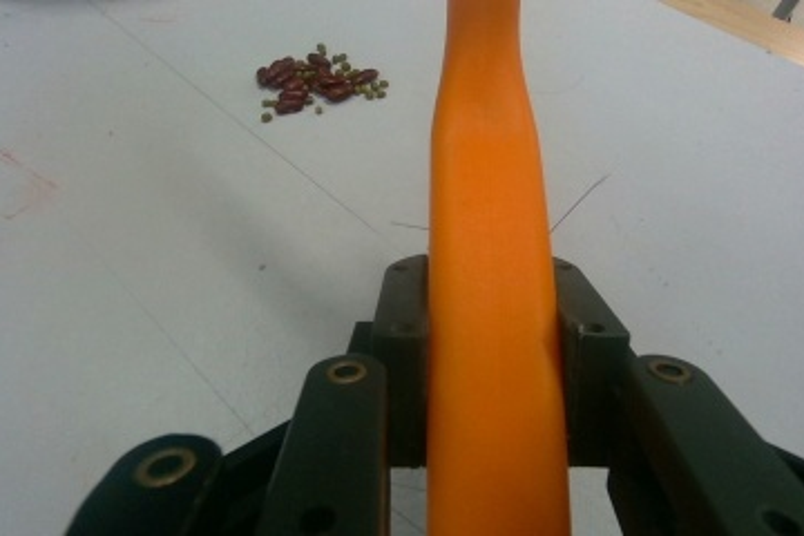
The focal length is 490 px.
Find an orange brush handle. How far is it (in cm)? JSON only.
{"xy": [496, 454], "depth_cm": 7.3}
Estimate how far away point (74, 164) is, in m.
0.230
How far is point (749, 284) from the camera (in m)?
0.221
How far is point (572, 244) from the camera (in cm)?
22.6
